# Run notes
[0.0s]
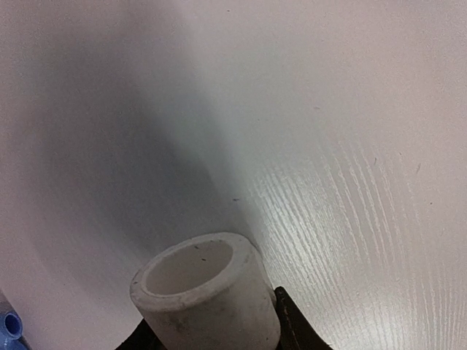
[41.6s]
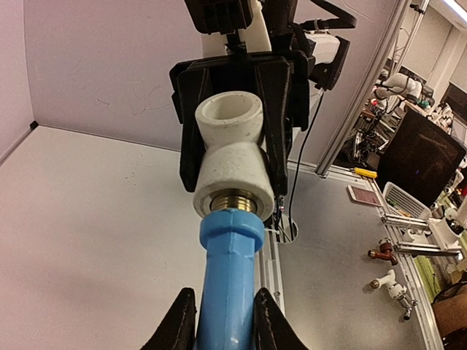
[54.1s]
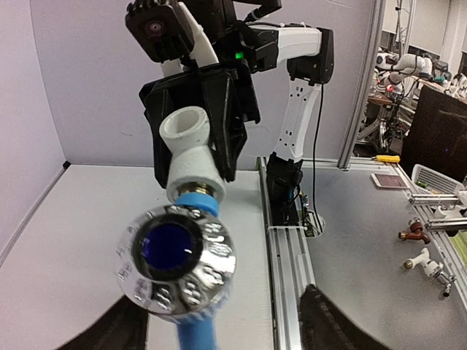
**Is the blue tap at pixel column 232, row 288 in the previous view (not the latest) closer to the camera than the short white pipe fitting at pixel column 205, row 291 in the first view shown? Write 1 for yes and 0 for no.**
0

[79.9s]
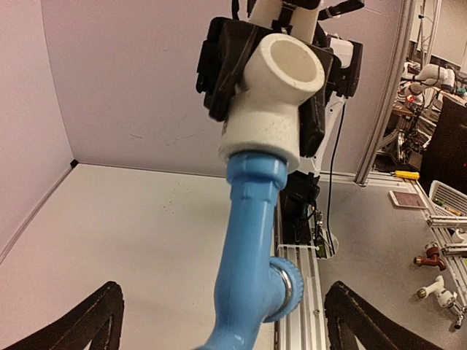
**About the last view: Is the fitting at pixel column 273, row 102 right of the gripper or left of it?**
Right

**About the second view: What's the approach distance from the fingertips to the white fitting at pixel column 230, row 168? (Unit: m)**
0.033 m

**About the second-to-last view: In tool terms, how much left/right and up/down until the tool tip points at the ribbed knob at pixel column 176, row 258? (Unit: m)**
0.016 m to the left, 0.030 m up

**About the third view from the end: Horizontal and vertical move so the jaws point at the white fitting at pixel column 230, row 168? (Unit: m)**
0.001 m to the right, 0.043 m up

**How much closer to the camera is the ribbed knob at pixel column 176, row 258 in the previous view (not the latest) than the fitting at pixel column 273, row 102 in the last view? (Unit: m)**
0.027 m

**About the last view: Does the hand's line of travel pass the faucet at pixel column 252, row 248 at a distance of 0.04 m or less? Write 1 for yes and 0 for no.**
1

